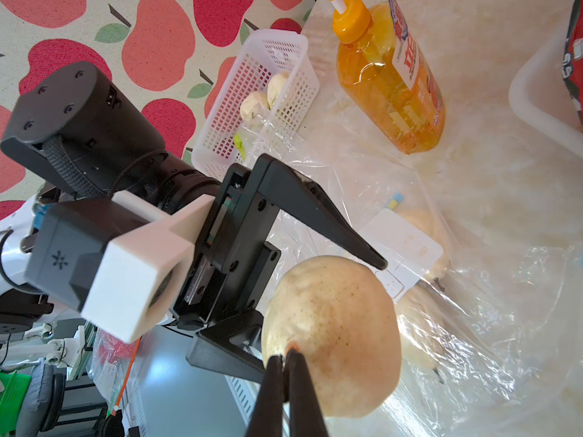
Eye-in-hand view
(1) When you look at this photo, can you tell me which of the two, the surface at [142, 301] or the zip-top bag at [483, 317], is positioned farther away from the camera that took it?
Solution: the zip-top bag at [483, 317]
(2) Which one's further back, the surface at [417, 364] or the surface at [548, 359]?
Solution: the surface at [417, 364]
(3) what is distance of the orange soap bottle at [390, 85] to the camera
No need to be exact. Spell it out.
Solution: thirty-one centimetres
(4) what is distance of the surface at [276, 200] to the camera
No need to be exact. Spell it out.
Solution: fourteen centimetres
